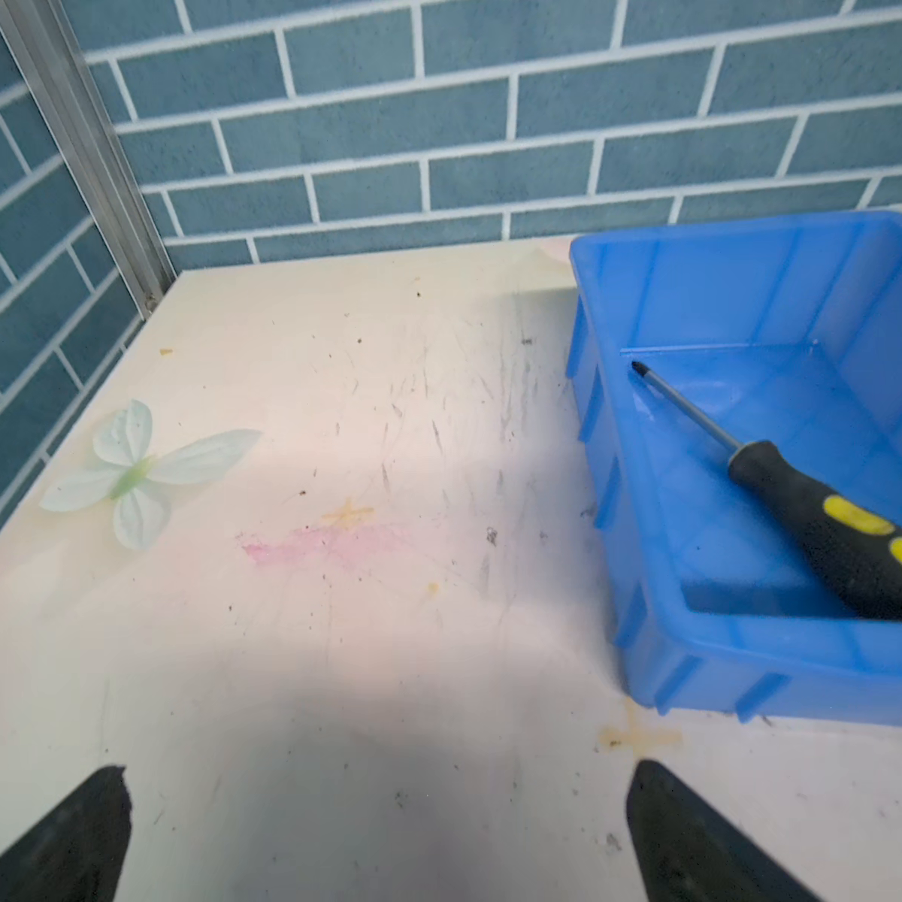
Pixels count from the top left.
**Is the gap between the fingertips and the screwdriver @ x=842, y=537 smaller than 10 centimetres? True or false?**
false

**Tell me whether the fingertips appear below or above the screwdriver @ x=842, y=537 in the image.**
below

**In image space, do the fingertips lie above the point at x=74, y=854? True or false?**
true

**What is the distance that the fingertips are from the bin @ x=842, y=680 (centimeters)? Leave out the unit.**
10.7

